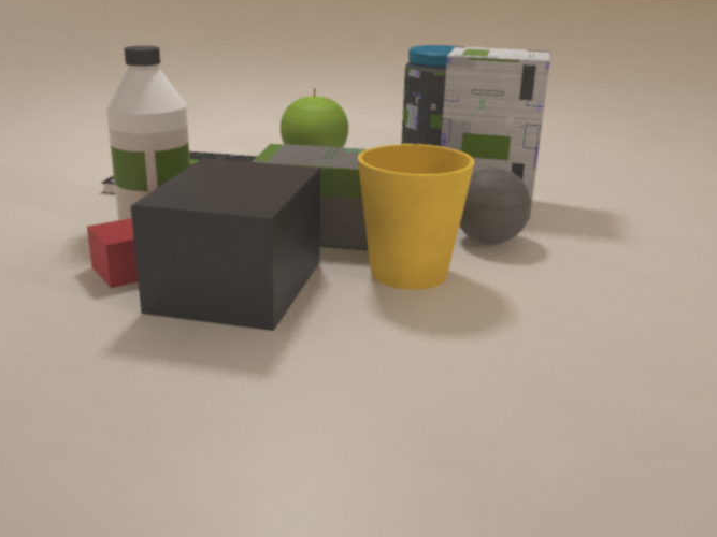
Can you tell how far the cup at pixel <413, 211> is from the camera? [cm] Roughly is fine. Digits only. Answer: 56
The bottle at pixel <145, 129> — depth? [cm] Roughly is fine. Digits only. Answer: 64
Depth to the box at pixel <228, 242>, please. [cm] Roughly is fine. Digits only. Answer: 51
